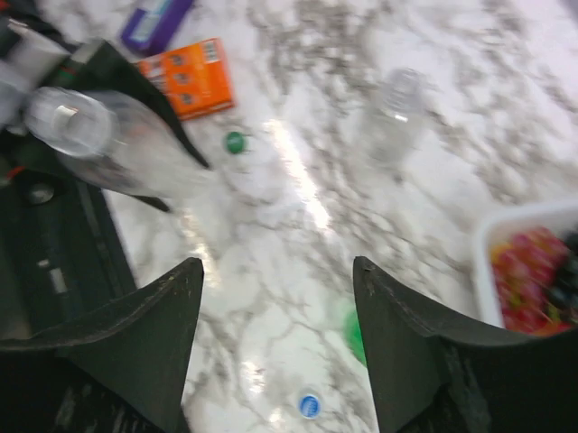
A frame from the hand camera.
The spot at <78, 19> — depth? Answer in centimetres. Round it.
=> roughly 56 centimetres
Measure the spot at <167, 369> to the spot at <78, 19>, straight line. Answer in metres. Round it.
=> roughly 0.65 metres
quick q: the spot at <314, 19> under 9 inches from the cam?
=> no
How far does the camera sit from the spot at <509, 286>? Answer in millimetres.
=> roughly 367 millimetres
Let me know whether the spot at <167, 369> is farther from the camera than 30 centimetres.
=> no
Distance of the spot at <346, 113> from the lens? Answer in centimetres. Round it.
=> roughly 50 centimetres
